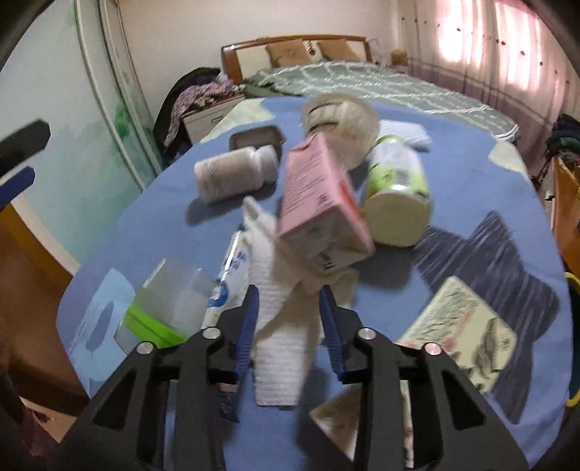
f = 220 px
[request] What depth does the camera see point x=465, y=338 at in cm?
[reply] 8.4
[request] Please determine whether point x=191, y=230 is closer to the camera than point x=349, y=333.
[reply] No
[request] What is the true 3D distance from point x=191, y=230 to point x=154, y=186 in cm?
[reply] 14.7
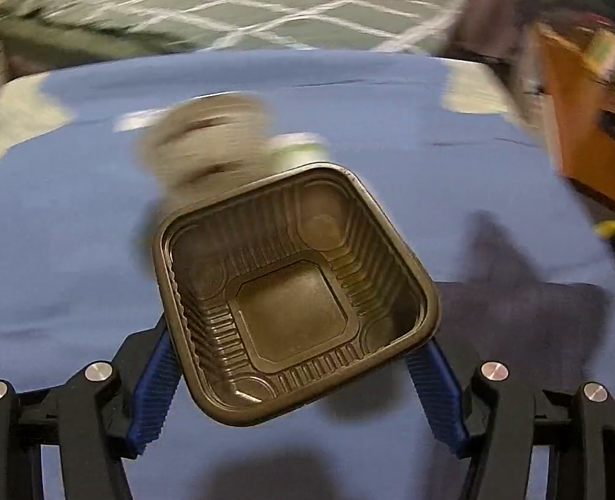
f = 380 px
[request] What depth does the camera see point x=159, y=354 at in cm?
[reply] 8.5
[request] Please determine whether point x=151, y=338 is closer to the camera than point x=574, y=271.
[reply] Yes
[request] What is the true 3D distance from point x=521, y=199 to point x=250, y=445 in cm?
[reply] 28.8
